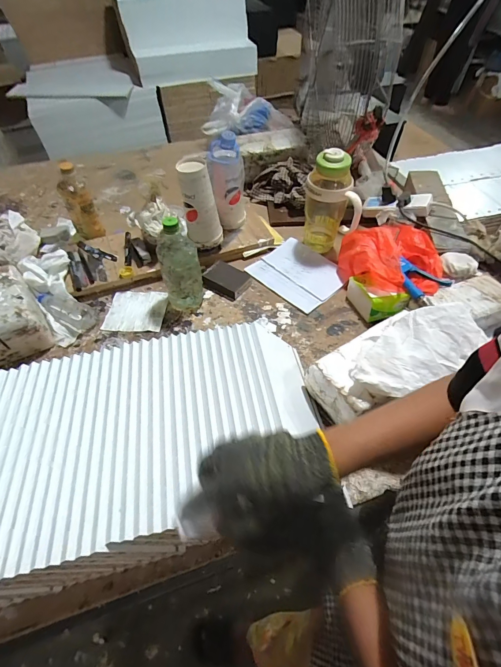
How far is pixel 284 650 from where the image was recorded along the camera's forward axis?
75.9 centimetres

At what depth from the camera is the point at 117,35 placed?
6.310 ft

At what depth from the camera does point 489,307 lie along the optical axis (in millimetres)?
672

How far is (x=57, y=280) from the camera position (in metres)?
0.763

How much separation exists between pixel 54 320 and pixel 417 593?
0.749m

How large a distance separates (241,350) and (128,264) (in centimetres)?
40.6

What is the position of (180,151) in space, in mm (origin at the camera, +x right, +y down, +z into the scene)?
(-242, -625, 1174)

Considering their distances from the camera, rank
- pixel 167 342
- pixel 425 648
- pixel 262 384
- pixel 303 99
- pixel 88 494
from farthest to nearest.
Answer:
pixel 303 99 > pixel 167 342 > pixel 262 384 > pixel 88 494 > pixel 425 648

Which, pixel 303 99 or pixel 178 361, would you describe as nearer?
pixel 178 361

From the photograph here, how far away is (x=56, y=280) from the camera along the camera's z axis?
0.763 metres

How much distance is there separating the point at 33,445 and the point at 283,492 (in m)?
0.366

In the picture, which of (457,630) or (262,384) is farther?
(262,384)

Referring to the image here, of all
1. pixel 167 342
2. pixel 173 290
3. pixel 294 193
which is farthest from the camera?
pixel 294 193

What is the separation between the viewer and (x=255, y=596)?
40.46 inches

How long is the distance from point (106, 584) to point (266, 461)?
11.66 inches

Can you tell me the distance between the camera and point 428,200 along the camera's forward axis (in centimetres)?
82.5

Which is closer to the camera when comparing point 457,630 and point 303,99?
point 457,630

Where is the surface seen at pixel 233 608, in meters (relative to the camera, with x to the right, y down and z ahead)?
(-0.051, 0.820, 1.017)

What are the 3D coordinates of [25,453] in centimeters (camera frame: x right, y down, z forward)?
(-31.2, 16.7, 47.3)

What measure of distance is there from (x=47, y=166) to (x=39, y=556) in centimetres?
116.8

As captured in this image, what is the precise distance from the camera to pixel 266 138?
101.0 centimetres

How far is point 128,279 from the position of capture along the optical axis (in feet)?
2.600

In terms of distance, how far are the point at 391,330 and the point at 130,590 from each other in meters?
0.514
